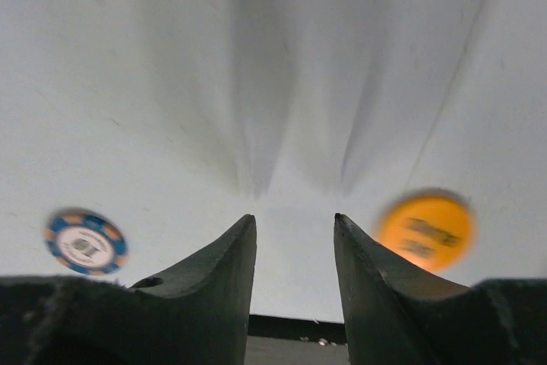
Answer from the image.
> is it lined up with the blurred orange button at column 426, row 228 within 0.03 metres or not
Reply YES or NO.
NO
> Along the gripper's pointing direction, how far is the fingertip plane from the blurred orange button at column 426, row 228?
approx. 0.7 centimetres
